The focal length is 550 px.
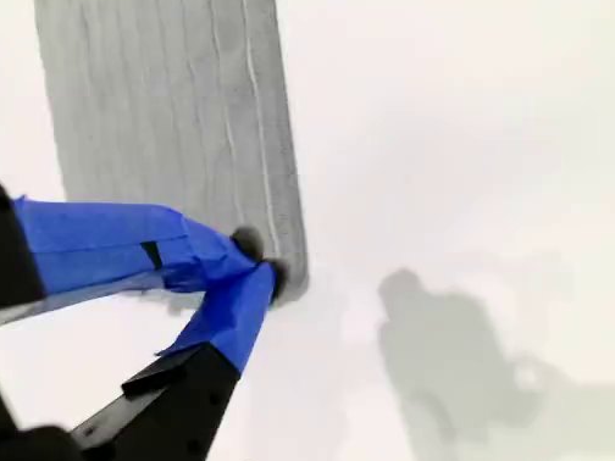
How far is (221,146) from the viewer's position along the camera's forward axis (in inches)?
9.64

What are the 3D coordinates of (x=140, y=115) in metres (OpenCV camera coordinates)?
(-0.089, -0.062, 0.295)

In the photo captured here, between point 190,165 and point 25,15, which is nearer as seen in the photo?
point 190,165

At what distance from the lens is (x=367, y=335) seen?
0.669 ft

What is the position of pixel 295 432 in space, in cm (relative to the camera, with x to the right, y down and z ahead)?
(-0.5, 8.5, 23.6)

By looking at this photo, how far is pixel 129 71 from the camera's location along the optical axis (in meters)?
0.298

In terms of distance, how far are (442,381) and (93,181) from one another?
0.844 feet

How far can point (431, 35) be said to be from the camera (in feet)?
0.551

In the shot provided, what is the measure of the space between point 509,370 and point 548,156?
62mm

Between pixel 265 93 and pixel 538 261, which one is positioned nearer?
pixel 538 261

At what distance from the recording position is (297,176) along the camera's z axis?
215mm

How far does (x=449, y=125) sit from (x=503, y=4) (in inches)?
1.43

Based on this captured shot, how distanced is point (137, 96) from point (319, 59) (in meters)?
0.134

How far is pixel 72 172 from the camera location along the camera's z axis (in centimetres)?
37.2

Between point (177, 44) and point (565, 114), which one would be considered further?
point (177, 44)

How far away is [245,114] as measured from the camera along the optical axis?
229 mm

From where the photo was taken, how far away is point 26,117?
432 mm
